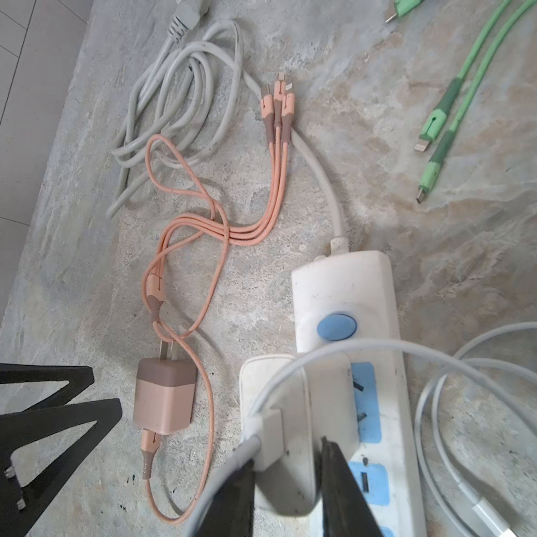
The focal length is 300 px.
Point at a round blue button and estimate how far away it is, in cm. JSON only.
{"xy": [335, 329], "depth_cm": 15.3}
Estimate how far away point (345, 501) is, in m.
0.068
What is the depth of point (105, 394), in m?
0.293
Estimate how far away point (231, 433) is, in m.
0.215
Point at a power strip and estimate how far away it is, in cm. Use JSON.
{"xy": [344, 300], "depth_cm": 15.4}
